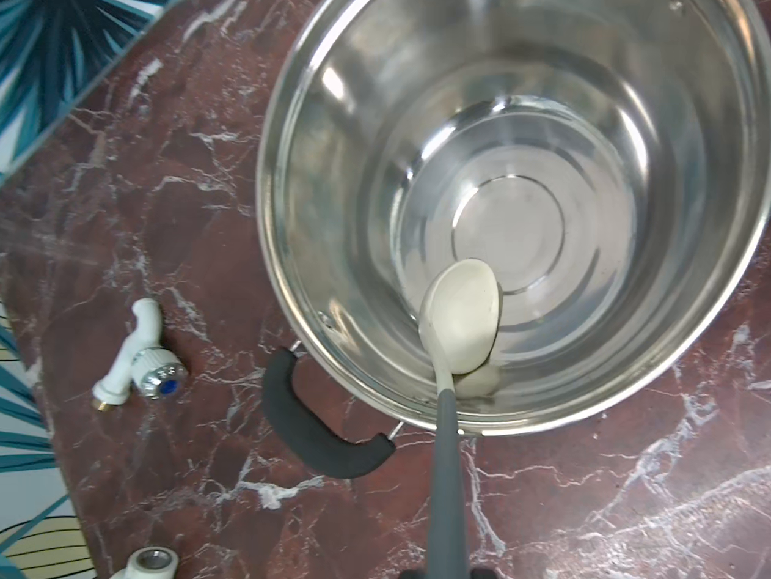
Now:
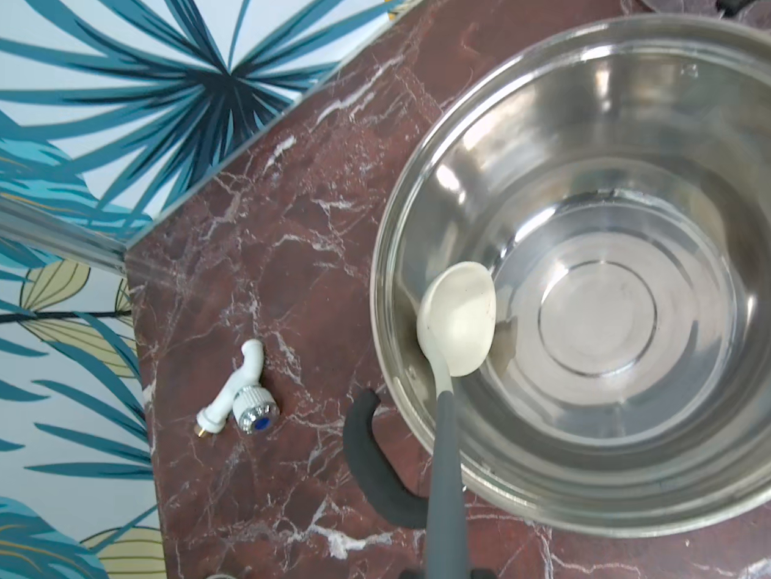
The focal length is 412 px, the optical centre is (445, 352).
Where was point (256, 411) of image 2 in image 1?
[158, 374]
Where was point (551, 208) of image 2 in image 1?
[451, 123]
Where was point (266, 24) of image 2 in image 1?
out of view
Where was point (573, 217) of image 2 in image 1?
[476, 132]
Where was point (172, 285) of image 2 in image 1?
[40, 248]
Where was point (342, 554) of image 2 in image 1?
[275, 505]
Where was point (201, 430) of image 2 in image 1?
[101, 403]
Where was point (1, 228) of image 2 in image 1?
out of view
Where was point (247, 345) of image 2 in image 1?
[138, 305]
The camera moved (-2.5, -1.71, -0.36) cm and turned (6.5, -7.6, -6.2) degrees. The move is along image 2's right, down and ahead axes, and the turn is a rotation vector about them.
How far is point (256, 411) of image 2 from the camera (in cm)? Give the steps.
Match in image 1: (158, 374)
Lens distortion: small
Without the rotation = (158, 374) rotated by (-6.5, 7.6, 6.2) degrees = (228, 391)
Disparity in x = 228 − 256 = -28 px
Pixels from centre = 228 − 445 = -217 px
Depth = (focal length × move right − pixels from centre × move ahead) / disparity = (412 × (-2.5) − (-217) × (-0.36)) / (-28) = (-1030 − 78.12) / (-28) = -1108.12 / (-28) = 39.6 cm
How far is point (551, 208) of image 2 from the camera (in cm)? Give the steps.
Match in image 1: (451, 123)
Lens distortion: small, but non-square pixels can throw off triangulation
Estimated depth ≈ 32.1 cm
